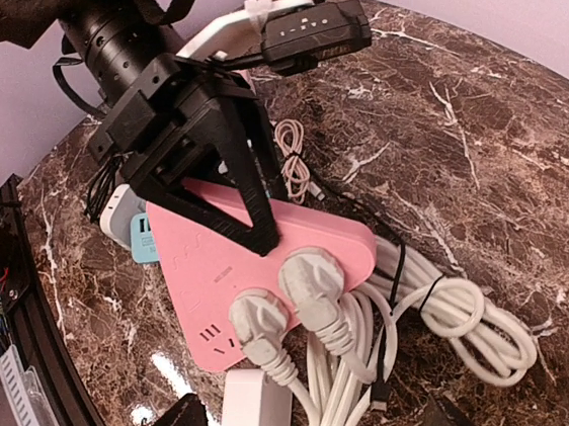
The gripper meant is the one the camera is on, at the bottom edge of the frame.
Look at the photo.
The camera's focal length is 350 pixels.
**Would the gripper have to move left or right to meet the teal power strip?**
Left.

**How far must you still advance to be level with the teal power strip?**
213 mm.

